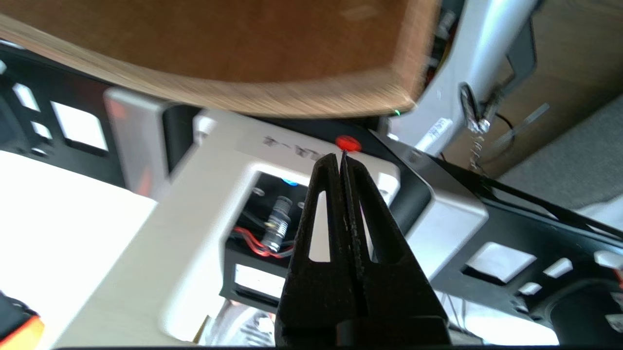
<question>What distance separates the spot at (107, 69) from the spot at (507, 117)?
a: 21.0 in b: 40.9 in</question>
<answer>b</answer>
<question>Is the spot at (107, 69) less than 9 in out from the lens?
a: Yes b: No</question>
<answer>a</answer>
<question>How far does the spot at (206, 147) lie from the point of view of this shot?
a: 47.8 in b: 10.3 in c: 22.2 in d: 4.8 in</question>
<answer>b</answer>
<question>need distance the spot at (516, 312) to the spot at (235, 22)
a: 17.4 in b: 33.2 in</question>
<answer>a</answer>
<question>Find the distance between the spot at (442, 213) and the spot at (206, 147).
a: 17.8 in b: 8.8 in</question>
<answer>b</answer>
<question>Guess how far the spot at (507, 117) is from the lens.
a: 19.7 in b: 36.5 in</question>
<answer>b</answer>
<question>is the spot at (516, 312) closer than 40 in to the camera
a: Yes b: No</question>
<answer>a</answer>
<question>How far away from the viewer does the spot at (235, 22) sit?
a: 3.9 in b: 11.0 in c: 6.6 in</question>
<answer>c</answer>
